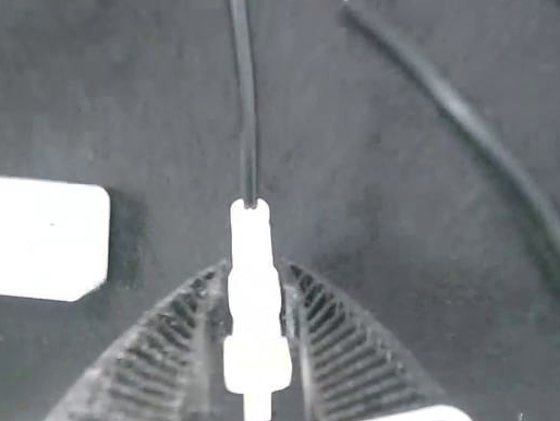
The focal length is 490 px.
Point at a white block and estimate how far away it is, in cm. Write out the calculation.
Position in the image: (22, 237)
Opposite edges: (21, 296), (30, 180)
Span in pixels = √((30 - 21)² + (296 - 180)²) = 116 px
Physical span ≈ 3.4 cm
Distance from the camera = focal length × physical span / span in pixels = 490 × 3.4 / 116 = 14.4 cm
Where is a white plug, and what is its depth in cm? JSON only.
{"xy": [252, 236], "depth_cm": 12.3}
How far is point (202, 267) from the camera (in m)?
0.157
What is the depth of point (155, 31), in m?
0.147
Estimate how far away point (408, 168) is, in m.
0.153
